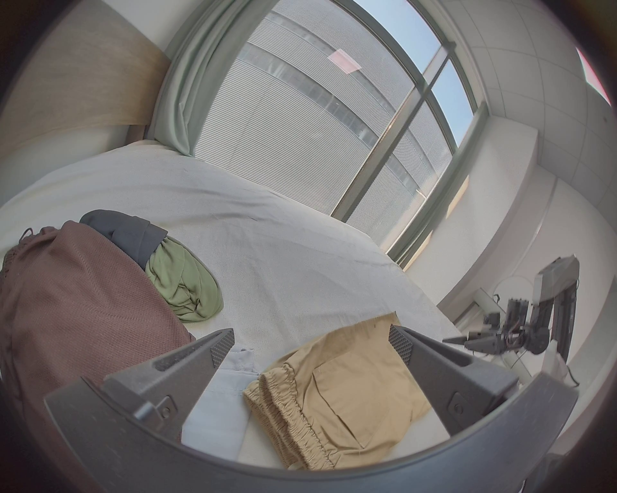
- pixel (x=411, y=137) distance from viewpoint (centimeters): 125.7
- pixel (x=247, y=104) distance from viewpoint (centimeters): 80.7
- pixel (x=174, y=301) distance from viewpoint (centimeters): 17.5
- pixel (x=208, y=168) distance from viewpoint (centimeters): 74.3
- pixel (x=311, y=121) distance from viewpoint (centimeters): 101.9
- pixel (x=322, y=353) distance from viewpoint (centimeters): 21.6
